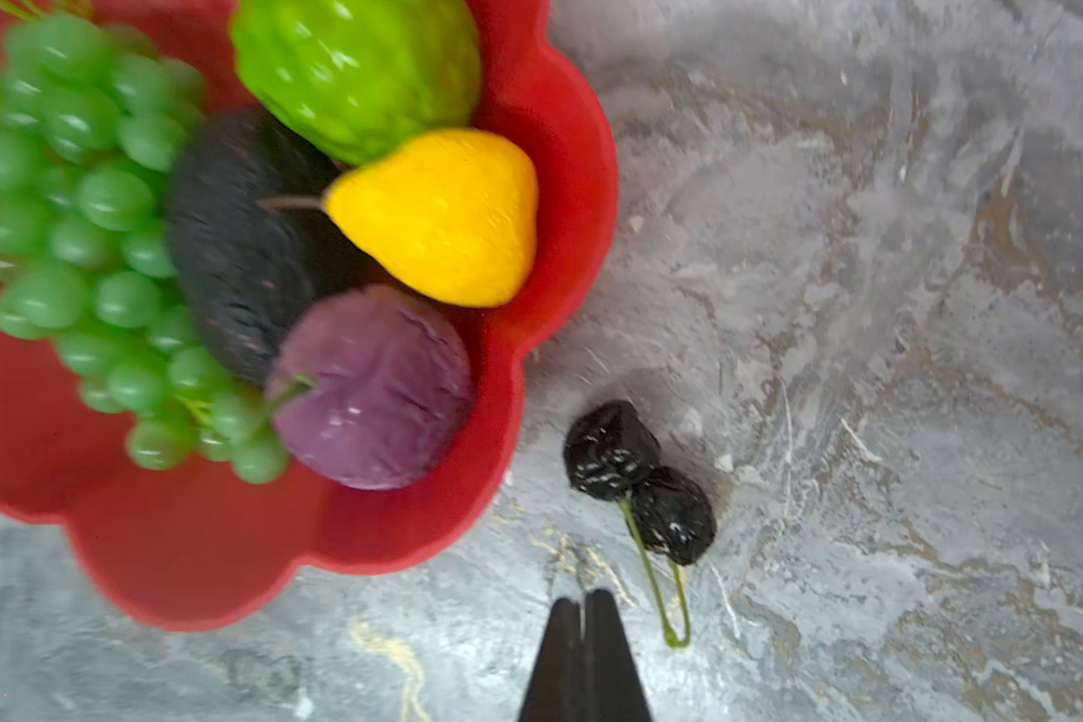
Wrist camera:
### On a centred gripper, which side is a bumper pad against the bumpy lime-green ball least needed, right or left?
Right.

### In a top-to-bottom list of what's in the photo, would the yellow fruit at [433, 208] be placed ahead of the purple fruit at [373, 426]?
Yes.

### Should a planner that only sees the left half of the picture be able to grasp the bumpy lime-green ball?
Yes.

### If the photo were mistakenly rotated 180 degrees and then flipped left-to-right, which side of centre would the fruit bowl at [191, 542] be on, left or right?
Left.

